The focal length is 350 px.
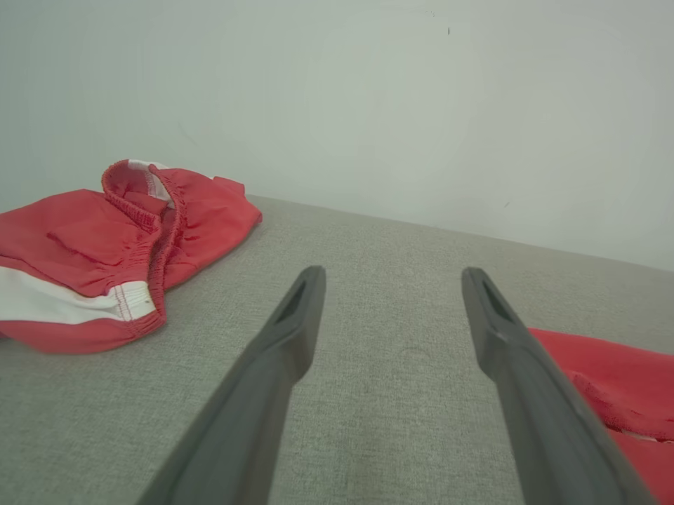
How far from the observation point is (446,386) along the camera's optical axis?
0.727 feet

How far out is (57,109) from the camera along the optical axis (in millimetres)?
614

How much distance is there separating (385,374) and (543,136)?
1.704 ft

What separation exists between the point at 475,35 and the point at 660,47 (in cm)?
29.2

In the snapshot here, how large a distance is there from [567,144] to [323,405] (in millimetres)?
586

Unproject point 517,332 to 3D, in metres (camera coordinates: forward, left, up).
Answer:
(0.074, -0.041, -0.018)

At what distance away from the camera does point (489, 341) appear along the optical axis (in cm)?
7.8

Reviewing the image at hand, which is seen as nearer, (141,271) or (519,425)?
(519,425)

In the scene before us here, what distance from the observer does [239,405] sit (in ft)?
0.220

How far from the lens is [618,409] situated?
0.208 meters

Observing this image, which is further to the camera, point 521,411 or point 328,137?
point 328,137

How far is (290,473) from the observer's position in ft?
0.587

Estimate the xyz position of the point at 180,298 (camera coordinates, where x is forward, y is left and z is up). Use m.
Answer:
(0.275, 0.116, -0.034)

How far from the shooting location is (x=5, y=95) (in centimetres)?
61.3

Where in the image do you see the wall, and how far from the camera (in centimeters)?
[423, 104], 53.5 centimeters

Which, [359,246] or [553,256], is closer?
[359,246]

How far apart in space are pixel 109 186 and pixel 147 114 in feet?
1.149

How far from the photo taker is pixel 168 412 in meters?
0.201
